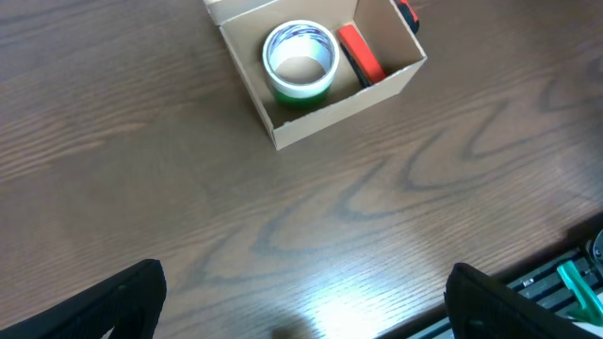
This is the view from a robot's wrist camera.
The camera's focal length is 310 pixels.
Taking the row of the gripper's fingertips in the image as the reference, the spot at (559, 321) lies below it.
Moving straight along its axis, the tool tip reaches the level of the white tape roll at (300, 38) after 35.1 centimetres.
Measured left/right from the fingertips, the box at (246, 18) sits 6.5 centimetres to the left.
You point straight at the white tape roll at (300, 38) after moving 0.5 centimetres to the left and 5.2 centimetres up.
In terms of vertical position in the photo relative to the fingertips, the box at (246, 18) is further up.
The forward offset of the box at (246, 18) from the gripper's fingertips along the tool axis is 31.7 centimetres.
